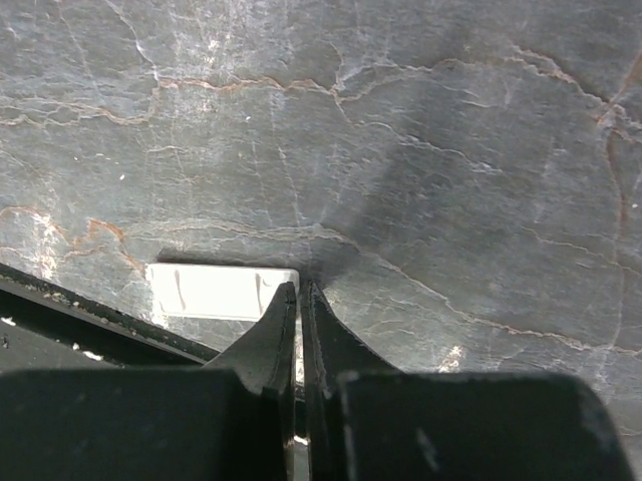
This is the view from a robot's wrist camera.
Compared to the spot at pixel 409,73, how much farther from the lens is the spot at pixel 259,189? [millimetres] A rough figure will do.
roughly 24 millimetres
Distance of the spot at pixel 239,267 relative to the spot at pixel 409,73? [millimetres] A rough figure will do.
roughly 85 millimetres
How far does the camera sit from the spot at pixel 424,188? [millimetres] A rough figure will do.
roughly 129 millimetres
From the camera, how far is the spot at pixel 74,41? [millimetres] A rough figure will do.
roughly 122 millimetres
